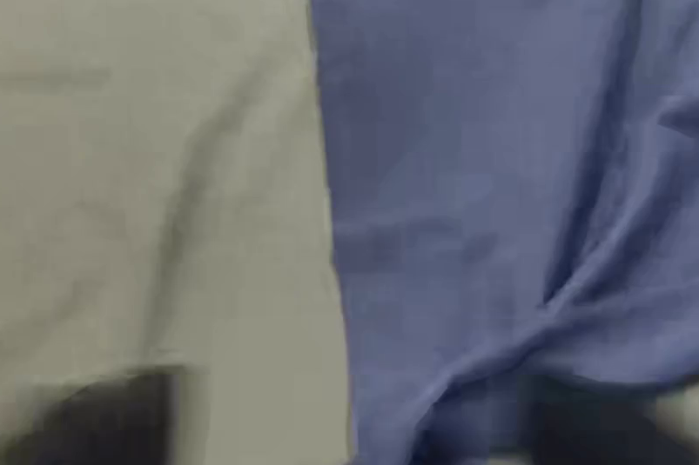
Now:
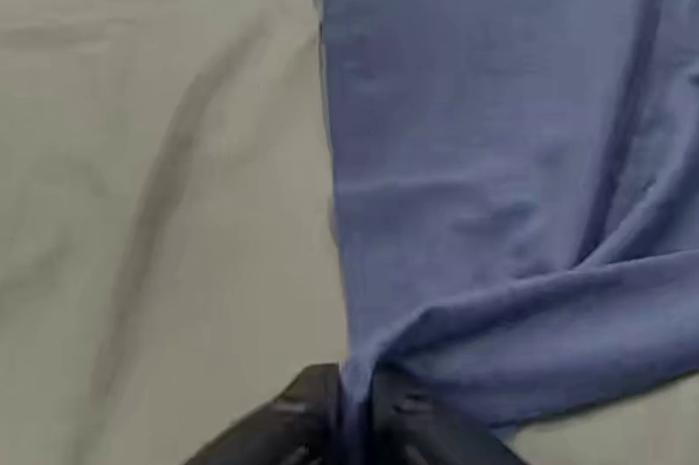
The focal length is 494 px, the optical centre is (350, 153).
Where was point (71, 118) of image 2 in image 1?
[85, 162]
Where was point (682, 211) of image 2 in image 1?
[655, 242]
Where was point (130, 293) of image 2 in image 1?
[150, 328]
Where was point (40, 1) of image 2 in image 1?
[47, 42]
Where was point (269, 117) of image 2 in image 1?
[273, 162]
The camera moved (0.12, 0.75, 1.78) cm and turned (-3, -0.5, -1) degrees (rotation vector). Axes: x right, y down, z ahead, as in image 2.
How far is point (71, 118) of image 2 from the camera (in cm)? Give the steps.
In image 1: (85, 162)
Lens distortion: too large to triangulate
Estimated depth: about 23.1 cm
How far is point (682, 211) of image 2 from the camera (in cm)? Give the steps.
In image 1: (655, 242)
Lens distortion: too large to triangulate
Estimated depth: about 15.7 cm
